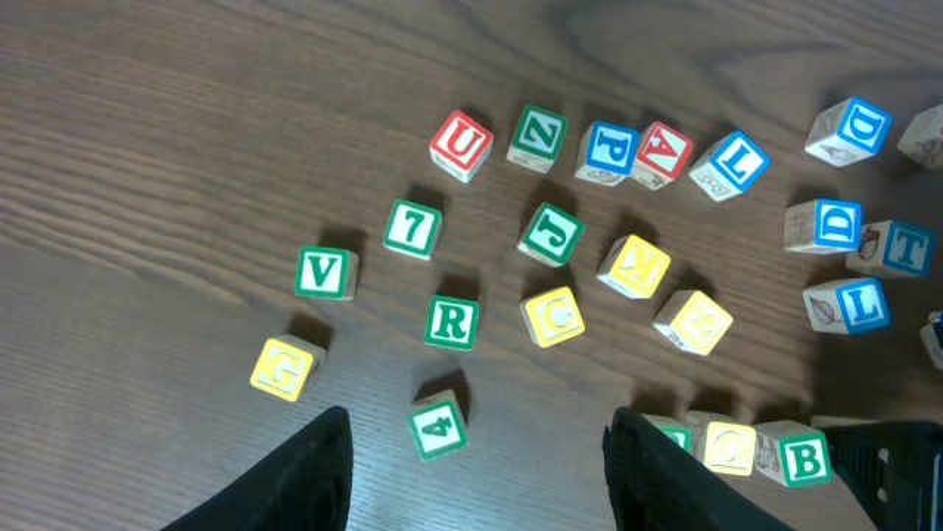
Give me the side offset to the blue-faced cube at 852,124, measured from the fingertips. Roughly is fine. 24 cm right
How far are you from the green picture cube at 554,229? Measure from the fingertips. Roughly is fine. 21 cm
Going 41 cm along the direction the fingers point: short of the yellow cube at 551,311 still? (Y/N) N
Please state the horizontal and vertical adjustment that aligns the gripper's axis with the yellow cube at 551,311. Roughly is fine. 5 cm right, 8 cm down
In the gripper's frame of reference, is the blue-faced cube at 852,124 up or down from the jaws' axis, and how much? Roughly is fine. 2 cm up
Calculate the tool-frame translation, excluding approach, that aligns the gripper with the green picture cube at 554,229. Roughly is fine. 5 cm right, 4 cm down
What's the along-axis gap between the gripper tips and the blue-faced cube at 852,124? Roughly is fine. 25 cm
